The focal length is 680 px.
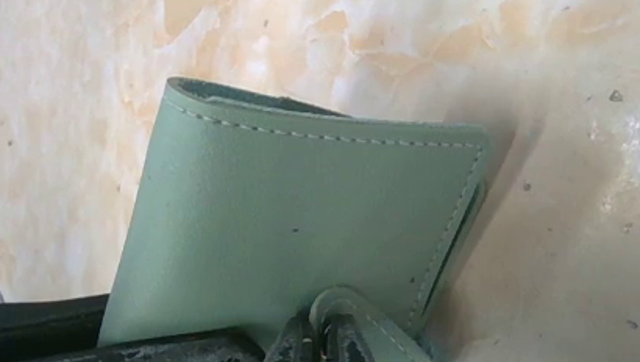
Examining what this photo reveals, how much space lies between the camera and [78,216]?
0.373m

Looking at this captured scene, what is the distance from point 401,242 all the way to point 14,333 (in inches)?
3.29

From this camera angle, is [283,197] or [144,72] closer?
[283,197]

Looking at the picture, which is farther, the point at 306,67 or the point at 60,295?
the point at 60,295

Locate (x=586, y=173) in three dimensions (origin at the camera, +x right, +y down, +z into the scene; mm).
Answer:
(53, -1, 133)

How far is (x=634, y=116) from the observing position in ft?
0.413

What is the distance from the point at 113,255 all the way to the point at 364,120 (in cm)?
23.7

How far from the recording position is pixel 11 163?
0.494 metres

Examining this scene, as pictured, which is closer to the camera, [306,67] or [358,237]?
[358,237]

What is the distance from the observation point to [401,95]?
176 mm

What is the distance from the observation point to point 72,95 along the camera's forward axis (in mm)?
386

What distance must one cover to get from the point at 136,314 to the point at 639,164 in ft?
0.335

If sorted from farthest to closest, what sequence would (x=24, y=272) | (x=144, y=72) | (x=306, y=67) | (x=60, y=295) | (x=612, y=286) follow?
(x=24, y=272)
(x=60, y=295)
(x=144, y=72)
(x=306, y=67)
(x=612, y=286)

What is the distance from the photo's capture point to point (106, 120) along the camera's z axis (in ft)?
1.122

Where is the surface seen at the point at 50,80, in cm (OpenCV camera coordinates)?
(-16.3, -6.0, 41.9)

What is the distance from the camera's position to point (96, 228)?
352 mm

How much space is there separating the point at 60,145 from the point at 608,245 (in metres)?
0.345

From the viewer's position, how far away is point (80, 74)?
1.238 feet

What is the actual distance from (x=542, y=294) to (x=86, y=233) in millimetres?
283

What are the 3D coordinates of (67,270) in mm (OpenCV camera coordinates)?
(-144, 52, 388)

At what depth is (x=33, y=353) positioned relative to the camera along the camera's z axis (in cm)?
14.3

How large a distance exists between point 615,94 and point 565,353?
0.052 m

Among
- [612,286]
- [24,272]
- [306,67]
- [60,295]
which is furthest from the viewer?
[24,272]
